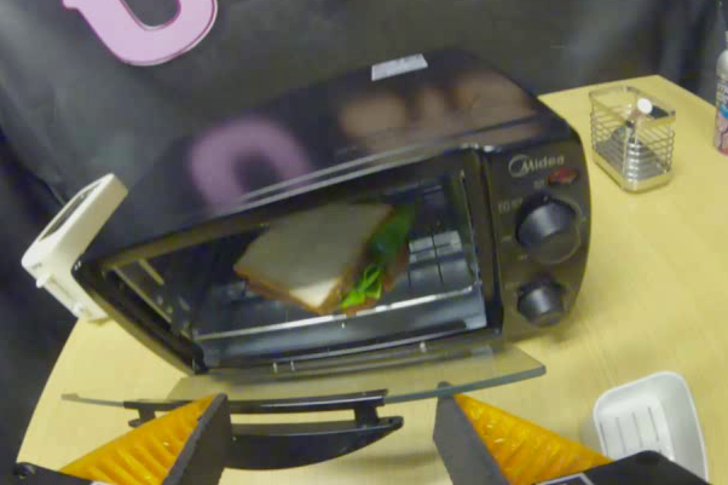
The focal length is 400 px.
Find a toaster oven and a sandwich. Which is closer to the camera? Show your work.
Toaster oven: at (421, 134), depth: about 20.7 cm
Sandwich: at (324, 259), depth: about 29.7 cm
Compare the depths: 20.7 < 29.7
Closer to the camera: toaster oven
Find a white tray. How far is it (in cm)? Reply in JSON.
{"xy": [647, 416], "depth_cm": 19.0}
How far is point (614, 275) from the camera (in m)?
0.307
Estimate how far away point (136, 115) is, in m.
0.698
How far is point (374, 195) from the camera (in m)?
0.202
